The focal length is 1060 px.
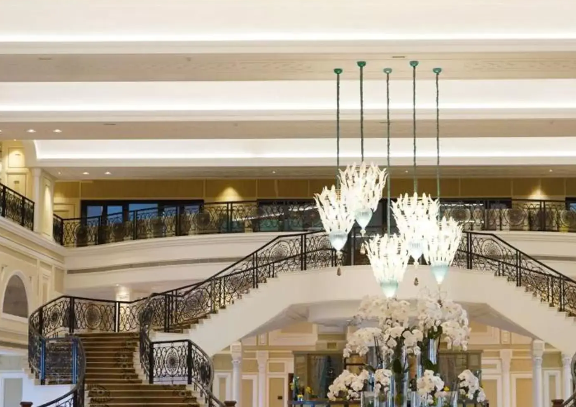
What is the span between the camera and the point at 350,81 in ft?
56.2

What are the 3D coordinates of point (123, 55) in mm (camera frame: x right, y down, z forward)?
(-2192, -1966, 14563)

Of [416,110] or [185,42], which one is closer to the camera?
[185,42]

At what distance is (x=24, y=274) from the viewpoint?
21.2 meters

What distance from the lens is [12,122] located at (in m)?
18.5

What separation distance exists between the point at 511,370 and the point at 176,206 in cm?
912

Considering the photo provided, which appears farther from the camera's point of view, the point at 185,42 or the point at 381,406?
the point at 185,42

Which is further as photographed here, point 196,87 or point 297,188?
point 297,188

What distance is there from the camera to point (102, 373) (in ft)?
51.2

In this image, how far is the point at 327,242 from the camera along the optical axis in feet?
62.2

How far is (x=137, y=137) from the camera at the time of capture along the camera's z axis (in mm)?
19491

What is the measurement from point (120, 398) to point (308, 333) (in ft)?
36.5

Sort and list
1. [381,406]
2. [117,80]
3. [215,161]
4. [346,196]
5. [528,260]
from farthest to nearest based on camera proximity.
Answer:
1. [215,161]
2. [528,260]
3. [117,80]
4. [346,196]
5. [381,406]

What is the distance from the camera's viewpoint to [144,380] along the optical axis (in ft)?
51.3

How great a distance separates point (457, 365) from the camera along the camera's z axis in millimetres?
24299

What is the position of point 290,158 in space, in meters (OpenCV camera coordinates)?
(0.05, -0.95, 22.74)

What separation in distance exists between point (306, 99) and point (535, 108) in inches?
154

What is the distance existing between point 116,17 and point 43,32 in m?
1.06

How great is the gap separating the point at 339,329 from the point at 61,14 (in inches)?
442

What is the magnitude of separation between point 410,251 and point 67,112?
7510 mm

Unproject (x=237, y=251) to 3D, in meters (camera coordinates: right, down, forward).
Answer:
(-1.04, 1.01, 22.04)

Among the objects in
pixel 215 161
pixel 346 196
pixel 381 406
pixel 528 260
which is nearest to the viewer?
pixel 381 406

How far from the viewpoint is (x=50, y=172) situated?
2295 cm
